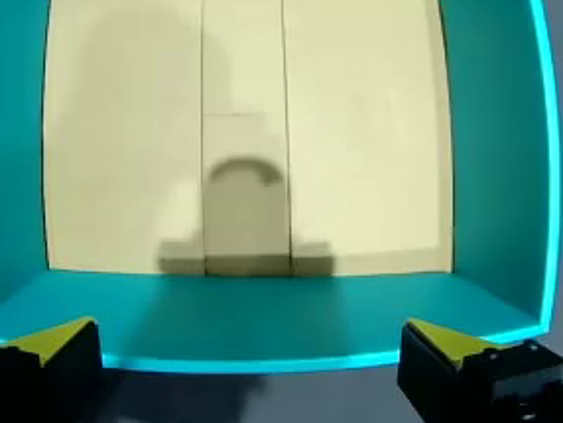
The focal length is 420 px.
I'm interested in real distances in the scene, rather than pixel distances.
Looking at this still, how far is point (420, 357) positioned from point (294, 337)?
5.52 inches

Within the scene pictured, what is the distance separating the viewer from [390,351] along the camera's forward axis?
8.28 inches

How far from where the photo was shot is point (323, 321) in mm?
251

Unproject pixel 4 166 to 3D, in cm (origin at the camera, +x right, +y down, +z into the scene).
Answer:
(-20.5, -3.0, 25.9)

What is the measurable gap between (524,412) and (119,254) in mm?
324

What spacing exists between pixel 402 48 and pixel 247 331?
0.852ft

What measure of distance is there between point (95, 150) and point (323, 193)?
19.3 cm

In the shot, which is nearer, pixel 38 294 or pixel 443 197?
pixel 38 294

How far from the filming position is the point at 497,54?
0.828ft

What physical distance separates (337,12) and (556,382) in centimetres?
32.6

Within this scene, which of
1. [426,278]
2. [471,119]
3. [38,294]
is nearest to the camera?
[38,294]

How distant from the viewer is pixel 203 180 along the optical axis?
0.329m

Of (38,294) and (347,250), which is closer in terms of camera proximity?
(38,294)

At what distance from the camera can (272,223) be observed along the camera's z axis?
1.099 feet

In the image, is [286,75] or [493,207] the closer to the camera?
[493,207]

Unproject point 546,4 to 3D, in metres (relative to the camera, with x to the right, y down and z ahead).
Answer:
(0.284, -0.211, 0.336)

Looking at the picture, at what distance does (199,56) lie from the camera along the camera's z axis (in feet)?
1.044

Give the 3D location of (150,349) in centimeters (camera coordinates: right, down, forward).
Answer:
(-7.0, 7.6, 21.2)

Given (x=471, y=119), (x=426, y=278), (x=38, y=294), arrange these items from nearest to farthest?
(x=38, y=294)
(x=471, y=119)
(x=426, y=278)

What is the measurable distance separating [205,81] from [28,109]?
15.2cm

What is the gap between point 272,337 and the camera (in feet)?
0.761

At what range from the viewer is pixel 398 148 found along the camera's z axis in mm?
337

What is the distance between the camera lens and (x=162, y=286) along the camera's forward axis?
30.6 centimetres
